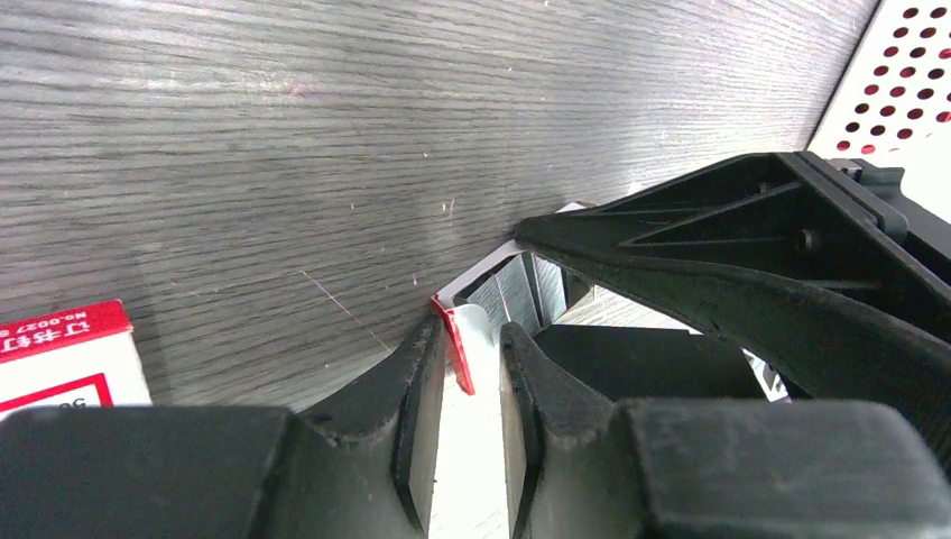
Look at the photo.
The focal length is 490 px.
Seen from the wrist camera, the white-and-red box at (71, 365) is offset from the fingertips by 62 mm left.
